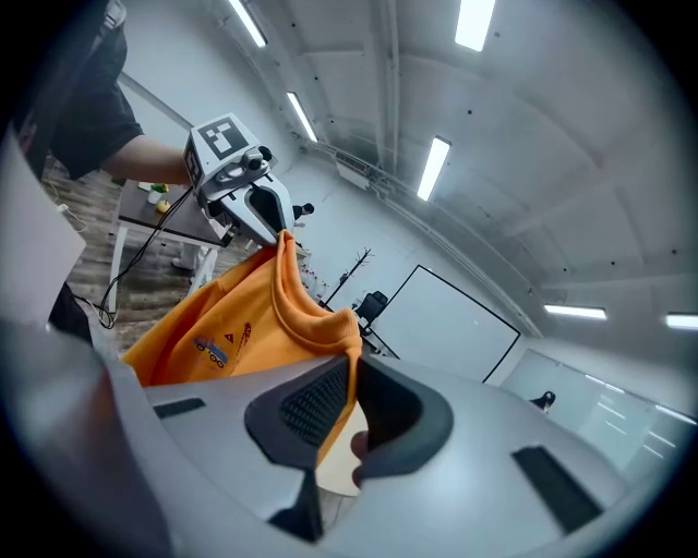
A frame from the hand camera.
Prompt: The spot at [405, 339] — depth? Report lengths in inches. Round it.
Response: 60 in

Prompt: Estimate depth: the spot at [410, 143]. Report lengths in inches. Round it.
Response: 96 in

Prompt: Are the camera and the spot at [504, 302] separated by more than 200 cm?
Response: Yep

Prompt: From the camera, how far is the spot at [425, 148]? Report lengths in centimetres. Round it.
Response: 237 cm

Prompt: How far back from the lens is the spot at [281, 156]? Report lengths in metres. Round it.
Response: 3.91 m

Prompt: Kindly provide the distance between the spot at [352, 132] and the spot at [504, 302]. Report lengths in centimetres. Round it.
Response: 503 cm

